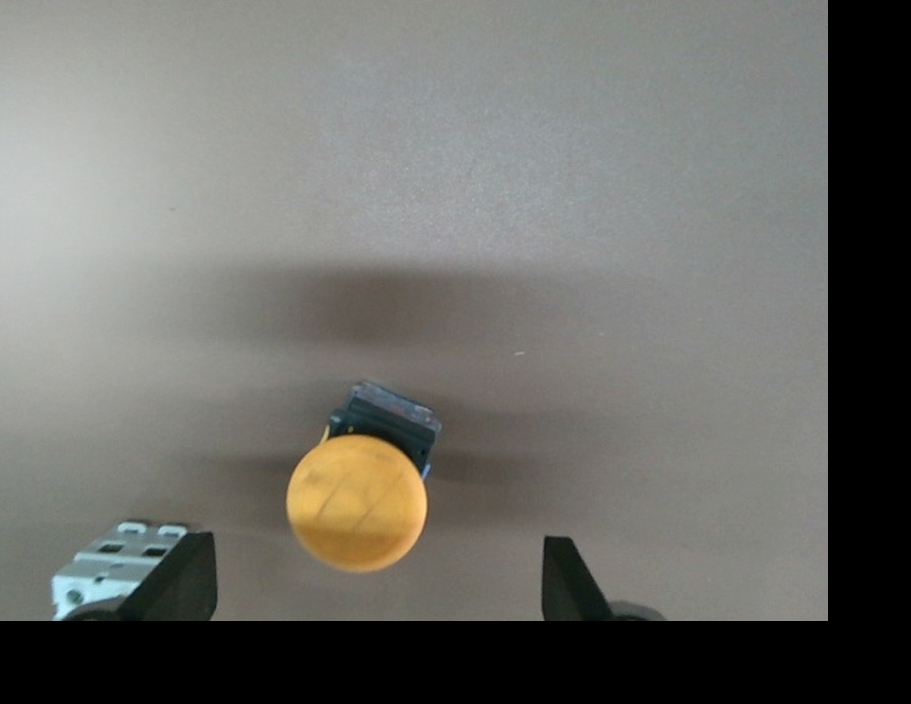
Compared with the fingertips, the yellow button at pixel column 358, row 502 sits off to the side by 0.7 cm to the left.
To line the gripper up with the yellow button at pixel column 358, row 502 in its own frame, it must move 1.9 cm up.
